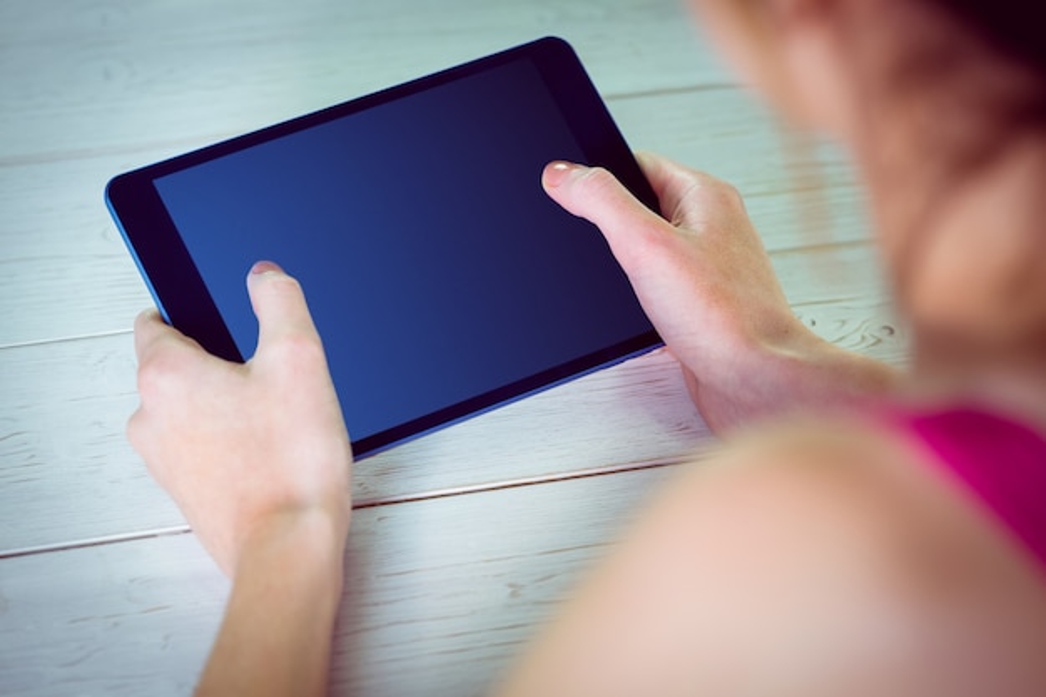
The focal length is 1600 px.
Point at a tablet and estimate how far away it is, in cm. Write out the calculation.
Pixel: (406, 239)
Opposite edges: (126, 239), (652, 204)
Size in the image = √((652 − 126)² + (239 − 204)²) = 527 px
Actual size ≈ 20.0 cm
Depth = focal length × actual size / size in the image = 1600 × 20.0 / 527 = 60.7 cm
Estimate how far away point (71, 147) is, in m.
0.69
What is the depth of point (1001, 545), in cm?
40.2
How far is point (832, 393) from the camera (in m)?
0.60
